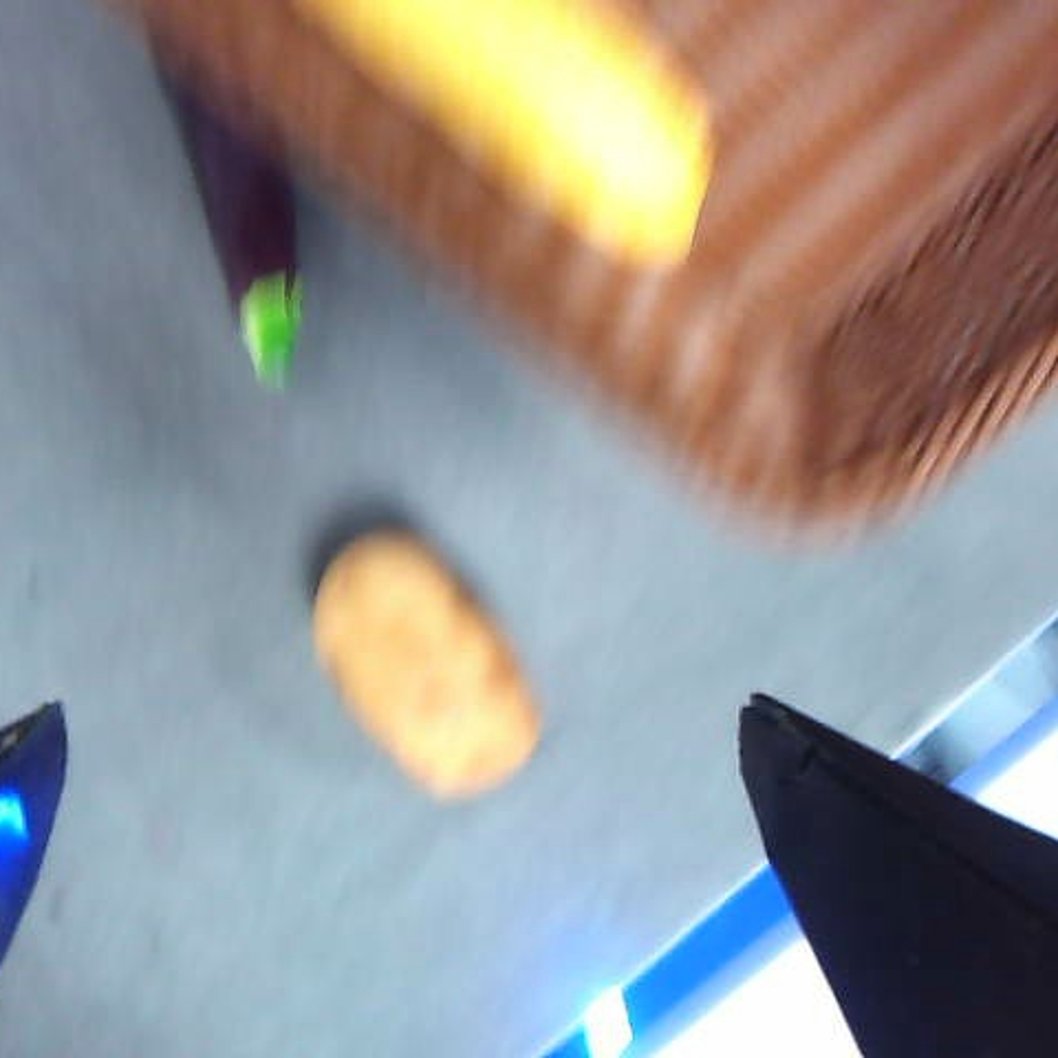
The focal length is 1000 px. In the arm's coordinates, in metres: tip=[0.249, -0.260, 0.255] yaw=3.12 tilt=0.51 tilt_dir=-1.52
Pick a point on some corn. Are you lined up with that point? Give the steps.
Corn: pixel (534, 100)
Spot straight below the gripper: (434, 705)
Error right in the picture ~ 0.026 m
Error up in the picture ~ 0.135 m
Picture right, in the arm's axes = (cos(yaw), sin(yaw)) = (cos(3.12), sin(3.12)) = (-1.000, 0.022)
Picture up, in the arm's axes = (-sin(yaw), cos(yaw)) = (-0.022, -1.000)
Move = error right * picture right + error up * picture up = 0.026 * (-1.000, 0.022) + 0.135 * (-0.022, -1.000) = (-0.029, -0.134) m
Target = tip + move = (0.249, -0.260) + (-0.029, -0.134) = (0.220, -0.394) m
Length of the move = sqrt((-0.029)**2 + (-0.134)**2) = 0.137 m
Lined up (within 0.02 m)? 0.137 >= 0.02, so no
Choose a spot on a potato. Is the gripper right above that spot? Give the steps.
Potato: pixel (424, 695)
Spot straight below the gripper: (434, 705)
Error right in the picture ~ -0.003 m
Error up in the picture ~ 0.003 m
Picture right, in the arm's axes = (cos(yaw), sin(yaw)) = (cos(3.12), sin(3.12)) = (-1.000, 0.022)
Picture up, in the arm's axes = (-sin(yaw), cos(yaw)) = (-0.022, -1.000)
Move = error right * picture right + error up * picture up = -0.003 * (-1.000, 0.022) + 0.003 * (-0.022, -1.000) = (0.003, -0.003) m
Target = tip + move = (0.249, -0.260) + (0.003, -0.003) = (0.252, -0.263) m
Length of the move = sqrt(0.003**2 + (-0.003)**2) = 0.004 m
Lined up (within 0.02 m)? 0.004 < 0.02, so yes
